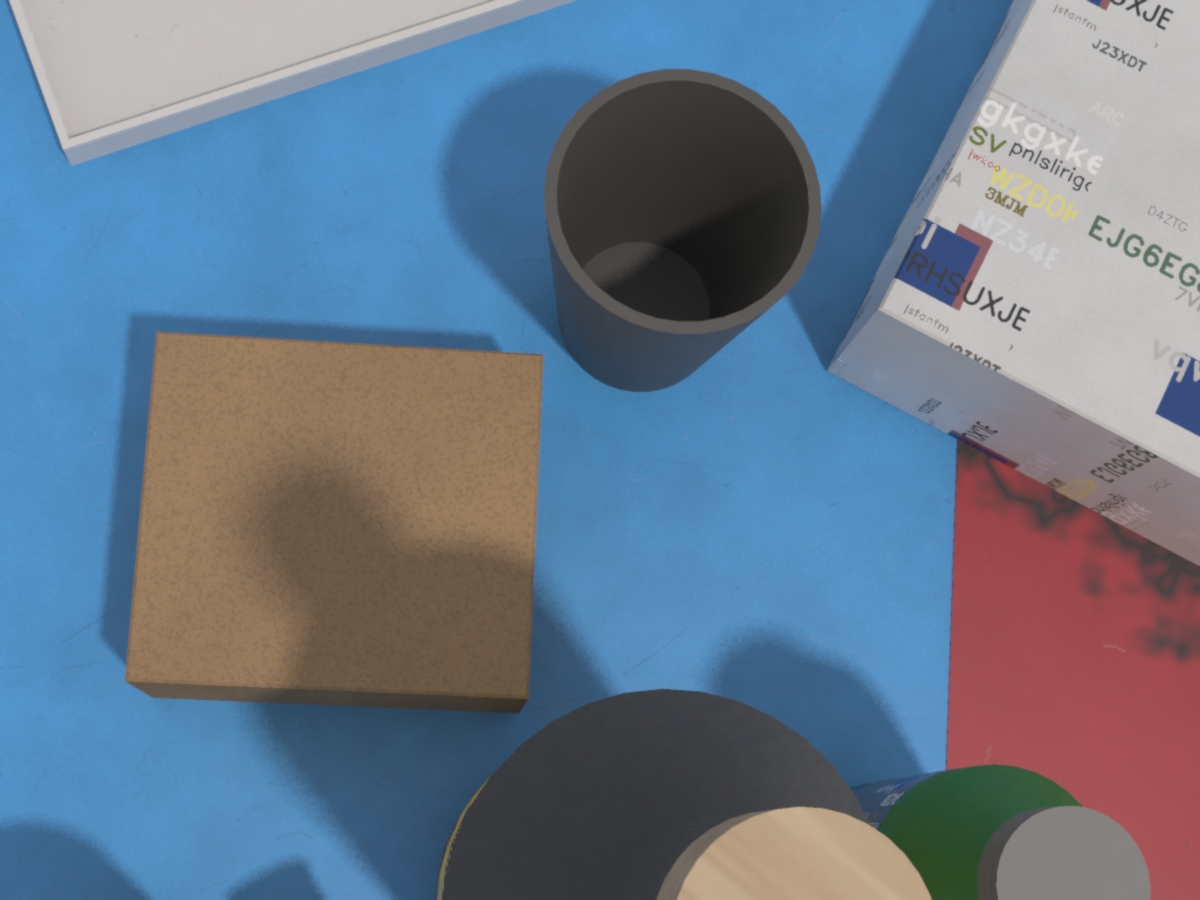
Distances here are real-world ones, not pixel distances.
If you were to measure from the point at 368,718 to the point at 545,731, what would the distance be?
192mm

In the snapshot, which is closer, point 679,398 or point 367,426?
point 367,426

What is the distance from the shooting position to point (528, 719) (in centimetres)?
50.4

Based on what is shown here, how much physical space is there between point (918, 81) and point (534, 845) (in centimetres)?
33.2

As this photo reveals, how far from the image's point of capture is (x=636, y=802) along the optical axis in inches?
10.92

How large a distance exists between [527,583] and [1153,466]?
0.163 m

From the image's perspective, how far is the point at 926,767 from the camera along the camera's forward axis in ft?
1.677

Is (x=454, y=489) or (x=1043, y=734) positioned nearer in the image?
(x=454, y=489)

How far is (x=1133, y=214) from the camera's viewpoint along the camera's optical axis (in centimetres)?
48.3

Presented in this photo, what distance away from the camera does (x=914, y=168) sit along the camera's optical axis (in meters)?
0.548

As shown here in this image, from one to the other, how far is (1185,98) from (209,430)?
0.267m

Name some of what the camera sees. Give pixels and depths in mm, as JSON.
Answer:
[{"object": "cup", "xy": [674, 223], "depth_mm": 517}]

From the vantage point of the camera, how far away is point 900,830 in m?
0.398

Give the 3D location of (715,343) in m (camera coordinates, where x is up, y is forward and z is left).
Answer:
(0.026, 0.456, -0.028)

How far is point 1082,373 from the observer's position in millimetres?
472

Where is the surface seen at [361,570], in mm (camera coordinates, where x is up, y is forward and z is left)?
(-30, 459, 59)

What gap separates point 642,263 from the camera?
0.530 metres
